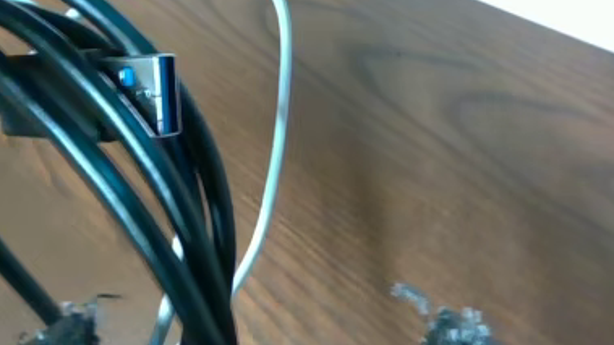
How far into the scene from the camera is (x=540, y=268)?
13.89 inches

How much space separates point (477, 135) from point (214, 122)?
0.206 meters

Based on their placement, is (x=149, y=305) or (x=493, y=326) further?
(x=149, y=305)

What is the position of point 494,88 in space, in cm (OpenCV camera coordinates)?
(14.4, -6.5, 42.6)

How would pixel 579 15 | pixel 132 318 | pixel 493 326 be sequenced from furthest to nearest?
pixel 579 15, pixel 132 318, pixel 493 326

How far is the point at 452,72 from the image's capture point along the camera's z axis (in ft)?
1.436

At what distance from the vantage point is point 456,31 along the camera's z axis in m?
0.458

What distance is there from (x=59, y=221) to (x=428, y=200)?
286 millimetres

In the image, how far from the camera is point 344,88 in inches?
17.37

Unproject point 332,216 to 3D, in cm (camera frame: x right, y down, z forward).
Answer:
(1.7, 3.2, 38.5)

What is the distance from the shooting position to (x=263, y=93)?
447 millimetres

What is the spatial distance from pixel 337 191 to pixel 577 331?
0.566 ft

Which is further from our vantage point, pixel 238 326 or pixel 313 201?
pixel 313 201

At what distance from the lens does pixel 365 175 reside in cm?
39.8

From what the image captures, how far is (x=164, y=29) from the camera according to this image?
0.500 meters

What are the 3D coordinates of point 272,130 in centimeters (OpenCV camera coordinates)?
(-2.9, -3.4, 42.7)

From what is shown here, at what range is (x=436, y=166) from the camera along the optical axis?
396 mm

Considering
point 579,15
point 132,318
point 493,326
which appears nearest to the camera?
point 493,326

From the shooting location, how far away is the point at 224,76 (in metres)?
0.462

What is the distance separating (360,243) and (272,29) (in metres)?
0.223

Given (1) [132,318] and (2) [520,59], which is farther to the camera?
(2) [520,59]

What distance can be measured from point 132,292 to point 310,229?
0.450ft

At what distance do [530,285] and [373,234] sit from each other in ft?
0.336
